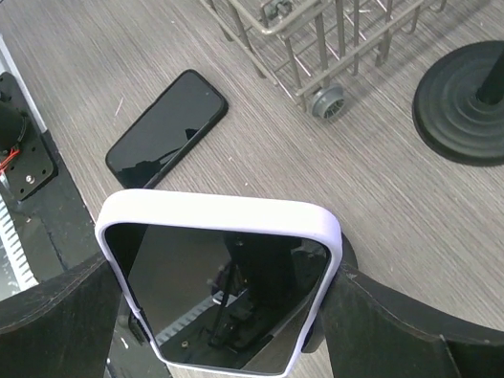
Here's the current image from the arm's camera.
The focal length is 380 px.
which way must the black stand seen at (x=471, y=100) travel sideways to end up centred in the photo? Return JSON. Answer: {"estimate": "left"}
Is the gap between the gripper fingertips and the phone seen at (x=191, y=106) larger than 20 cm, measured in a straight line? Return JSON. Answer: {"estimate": true}
